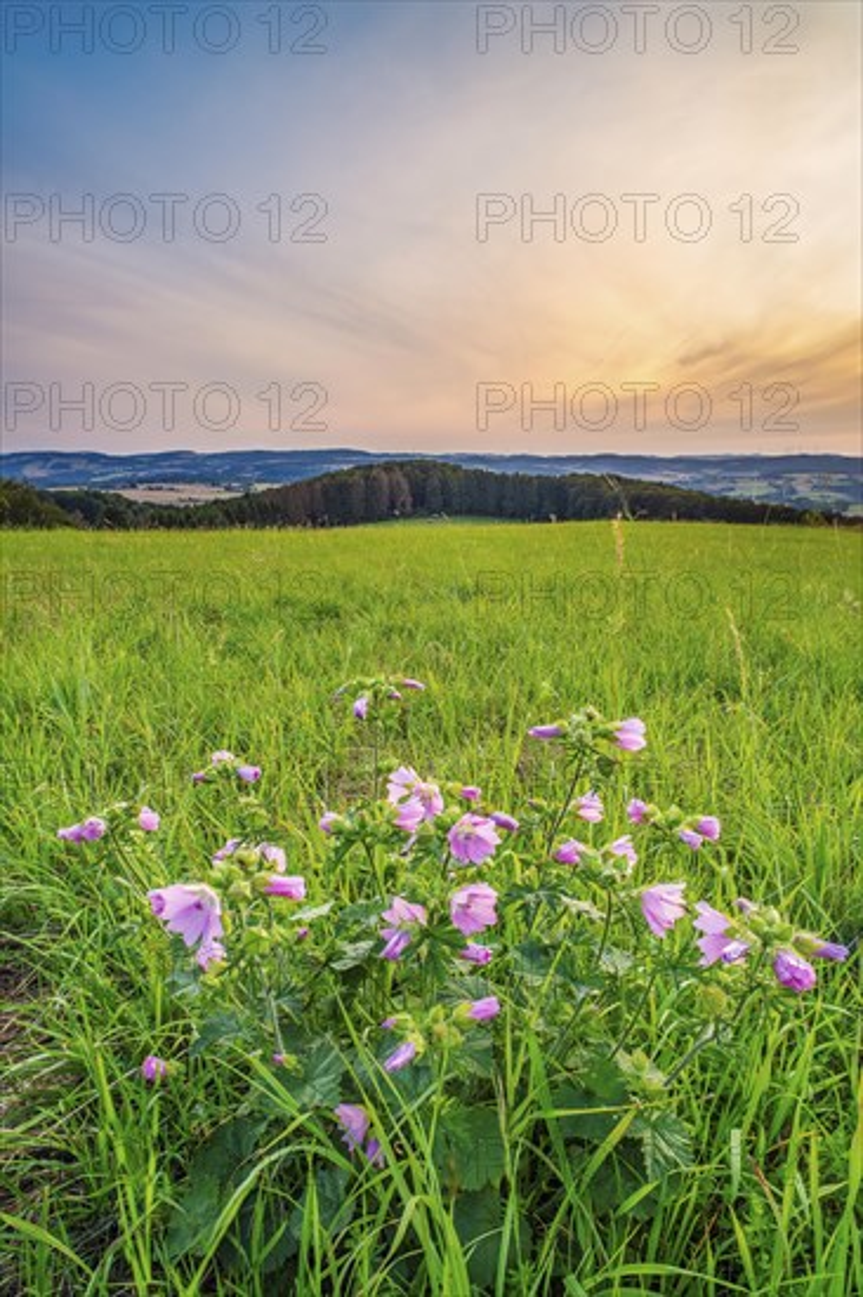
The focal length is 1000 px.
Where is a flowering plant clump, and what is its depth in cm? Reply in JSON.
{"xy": [463, 970], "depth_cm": 75.9}
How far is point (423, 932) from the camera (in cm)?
68.2
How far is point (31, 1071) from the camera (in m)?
0.873
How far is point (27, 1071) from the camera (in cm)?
87.5
